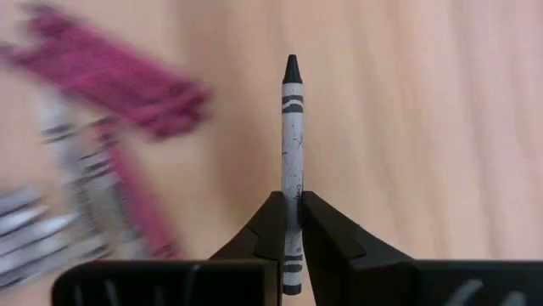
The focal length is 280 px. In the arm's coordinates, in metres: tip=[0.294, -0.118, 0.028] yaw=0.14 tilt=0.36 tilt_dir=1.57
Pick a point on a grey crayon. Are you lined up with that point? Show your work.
Grey crayon: pixel (292, 153)
Going straight down, the gripper lands at: (286, 189)
Gap right in the image ~ -0.002 m
Gap up in the image ~ 0.020 m
Image right, in the arm's axes = (cos(yaw), sin(yaw)) = (cos(0.14), sin(0.14)) = (0.990, 0.140)
Image up, in the arm's axes = (-sin(yaw), cos(yaw)) = (-0.140, 0.990)
Move = gap right * image right + gap up * image up = -0.002 * (0.990, 0.140) + 0.020 * (-0.140, 0.990) = (-0.005, 0.020) m
New position = tip + move = (0.294, -0.118) + (-0.005, 0.020) = (0.289, -0.098) m
Distance to move = sqrt((-0.005)**2 + 0.020**2) = 0.021 m
Lined up (within 0.02 m)? 0.021 >= 0.02, so no
